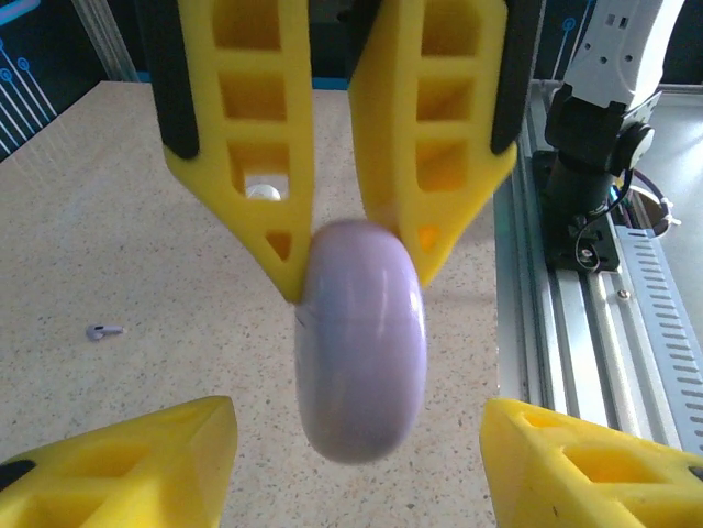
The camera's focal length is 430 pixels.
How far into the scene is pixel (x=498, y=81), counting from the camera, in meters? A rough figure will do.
Pixel (x=498, y=81) sits about 0.08 m away.
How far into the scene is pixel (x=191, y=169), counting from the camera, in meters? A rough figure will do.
Pixel (x=191, y=169) sits about 0.07 m away.
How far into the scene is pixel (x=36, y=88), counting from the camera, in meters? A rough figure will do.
Pixel (x=36, y=88) sits about 0.67 m away.
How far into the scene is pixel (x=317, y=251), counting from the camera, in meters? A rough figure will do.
Pixel (x=317, y=251) sits about 0.08 m away.
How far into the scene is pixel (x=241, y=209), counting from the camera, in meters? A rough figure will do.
Pixel (x=241, y=209) sits about 0.08 m away.
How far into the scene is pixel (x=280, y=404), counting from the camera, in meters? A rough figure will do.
Pixel (x=280, y=404) sits about 0.36 m away.
